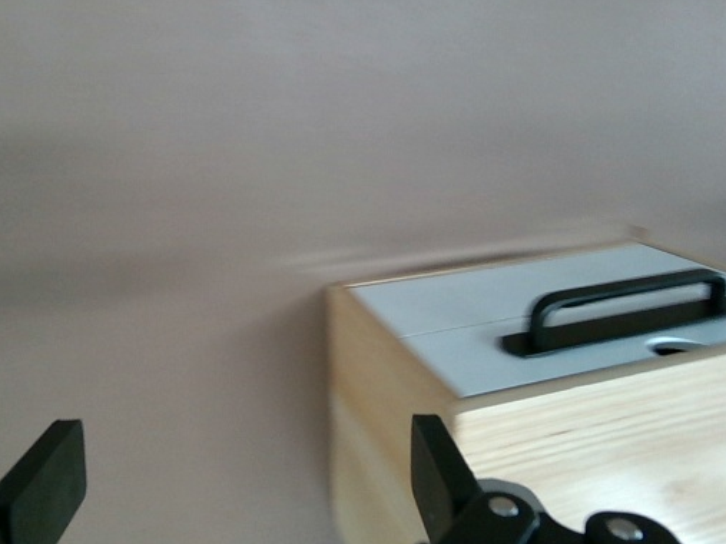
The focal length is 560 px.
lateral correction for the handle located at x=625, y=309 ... Right
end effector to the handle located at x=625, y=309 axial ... 0.230 metres
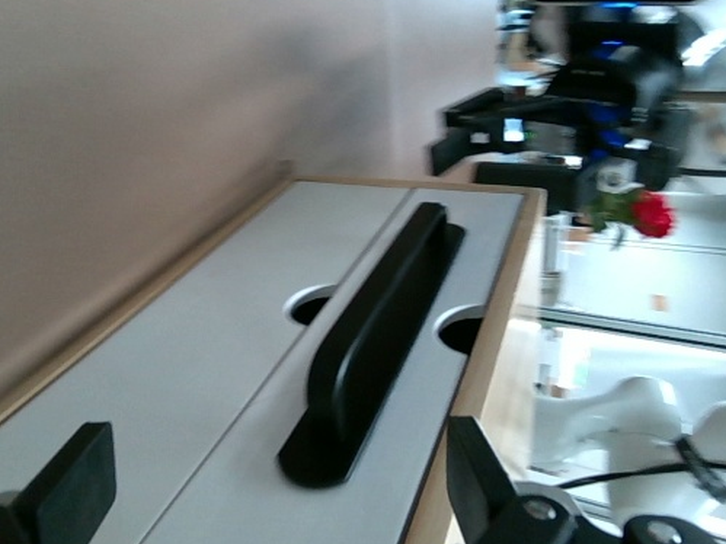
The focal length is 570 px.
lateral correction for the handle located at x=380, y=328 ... Right
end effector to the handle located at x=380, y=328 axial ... 0.096 metres
